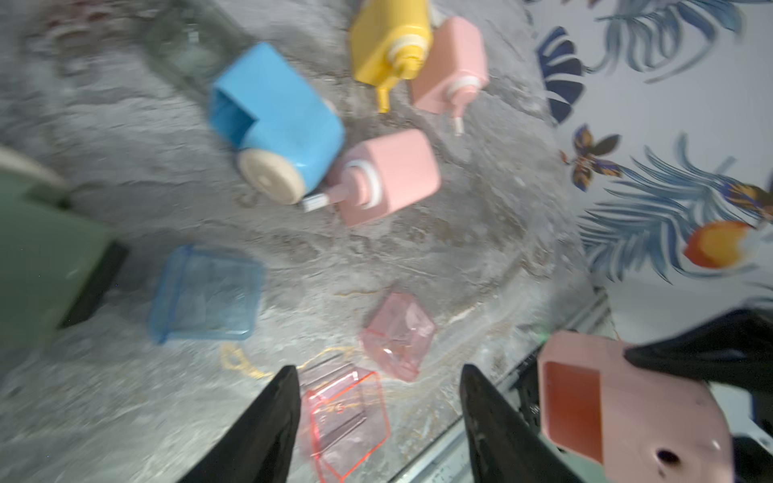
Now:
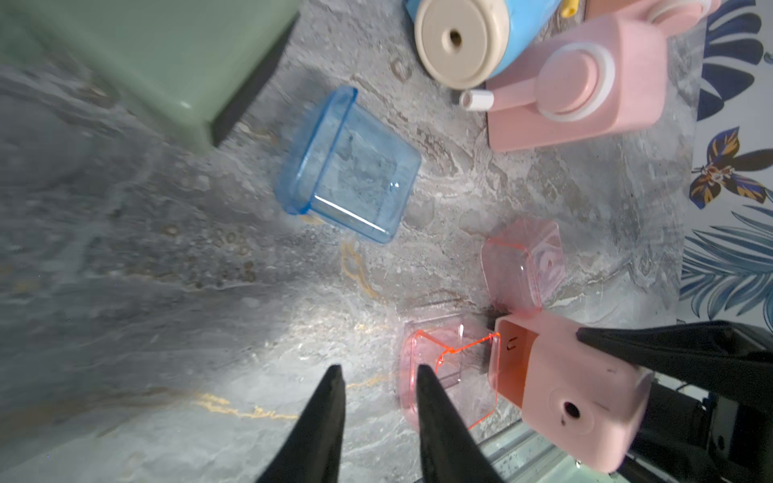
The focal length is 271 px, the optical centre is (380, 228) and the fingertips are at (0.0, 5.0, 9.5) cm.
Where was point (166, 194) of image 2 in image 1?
[54, 364]
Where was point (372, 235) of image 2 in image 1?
[231, 337]
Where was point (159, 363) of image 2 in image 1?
out of view
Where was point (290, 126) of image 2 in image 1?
[154, 277]
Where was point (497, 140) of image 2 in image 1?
[349, 218]
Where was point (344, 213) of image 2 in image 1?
[198, 332]
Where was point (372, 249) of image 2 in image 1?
[250, 341]
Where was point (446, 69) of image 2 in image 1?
[276, 195]
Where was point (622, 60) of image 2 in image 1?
[379, 169]
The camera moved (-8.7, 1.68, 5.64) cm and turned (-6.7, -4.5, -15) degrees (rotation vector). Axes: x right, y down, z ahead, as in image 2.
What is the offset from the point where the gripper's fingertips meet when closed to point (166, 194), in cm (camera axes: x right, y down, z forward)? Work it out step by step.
In image 1: (54, 364)
Lens distortion: small
Without the rotation = (54, 364) rotated by (6.7, 4.5, 15) degrees = (93, 243)
Disparity in x = 93 - 166 = -73 px
Pixels from centre = 93 - 380 = -287 px
Depth = (focal length · move right - pixels from centre · move ahead) / disparity = (271 · (-8.7) - (-287) · 5.64) / (-73) = (-2357.7 - (-1618.68)) / (-73) = -739.02 / (-73) = 10.1 cm
Right of the camera = (x - centre x) · depth / focal length = (166 - 380) · 10.1 / 271 = -8.0 cm
Down from the camera = (y - centre y) · depth / focal length = (194 - 228) · 10.1 / 271 = -1.3 cm
From the fingertips = (right, down, depth) - fingertips = (-8.0, -1.3, 10.1) - (0.0, 5.0, 9.5) = (-8.0, -6.3, 0.6) cm
Between the fingers? no
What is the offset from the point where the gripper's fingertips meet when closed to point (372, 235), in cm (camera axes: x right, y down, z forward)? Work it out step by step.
In image 1: (231, 337)
Lens distortion: small
Without the rotation = (231, 337) rotated by (6.7, 4.5, 15) degrees = (244, 262)
Disparity in x = 244 - 372 = -128 px
Pixels from centre = 244 - 380 = -136 px
Depth = (focal length · move right - pixels from centre · move ahead) / disparity = (271 · (-8.7) - (-136) · 5.64) / (-128) = (-2357.7 - (-767.04)) / (-128) = -1590.66 / (-128) = 12.4 cm
Right of the camera = (x - centre x) · depth / focal length = (372 - 380) · 12.4 / 271 = -0.4 cm
Down from the camera = (y - centre y) · depth / focal length = (235 - 228) · 12.4 / 271 = 0.3 cm
From the fingertips = (right, down, depth) - fingertips = (-0.4, 0.3, 12.4) - (0.0, 5.0, 9.5) = (-0.4, -4.7, 2.9) cm
Between the fingers? no
